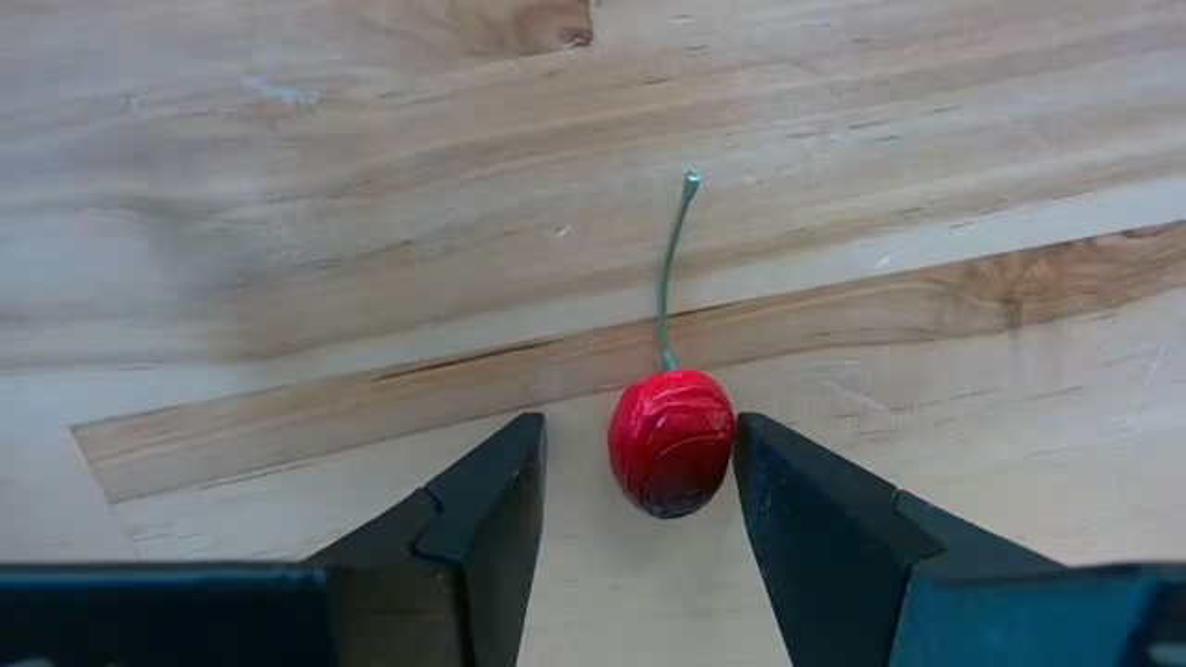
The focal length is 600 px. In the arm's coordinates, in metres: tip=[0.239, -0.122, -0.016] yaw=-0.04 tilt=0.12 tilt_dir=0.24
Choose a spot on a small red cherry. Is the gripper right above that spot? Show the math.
Small red cherry: at (671, 441)
Spot straight below the gripper: (653, 443)
Offset right in the image ≈ 0.001 m
Offset up in the image ≈ 0.005 m
Image right, in the arm's axes = (cos(yaw), sin(yaw)) = (cos(-0.04), sin(-0.04)) = (0.999, -0.040)
Image up, in the arm's axes = (-sin(yaw), cos(yaw)) = (0.040, 0.999)
Move = offset right × image right + offset up × image up = 0.001 × (0.999, -0.040) + 0.005 × (0.040, 0.999) = (0.001, 0.005) m
Goal = tip + move = (0.239, -0.122) + (0.001, 0.005) = (0.240, -0.117) m
Distance to move = √(0.001² + 0.005²) = 0.005 m
Lined up (within 0.02 m)? 0.005 < 0.02, so yes
